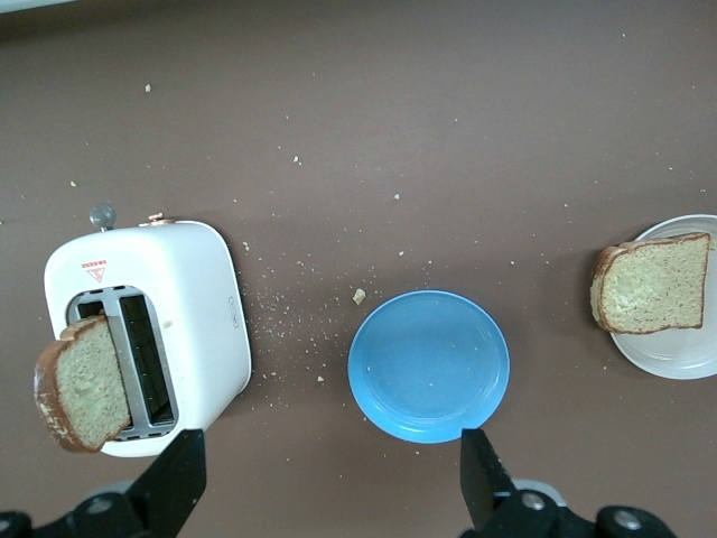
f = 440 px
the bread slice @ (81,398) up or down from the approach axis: Down
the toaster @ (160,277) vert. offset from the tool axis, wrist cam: 39 mm up
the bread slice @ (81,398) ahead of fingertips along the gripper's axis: 191 mm
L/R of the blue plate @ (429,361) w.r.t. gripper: Right
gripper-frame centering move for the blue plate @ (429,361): 95 mm right and 82 mm down
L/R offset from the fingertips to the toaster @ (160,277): 174 mm left
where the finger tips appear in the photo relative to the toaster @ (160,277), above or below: Below
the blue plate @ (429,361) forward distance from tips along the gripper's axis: 381 mm
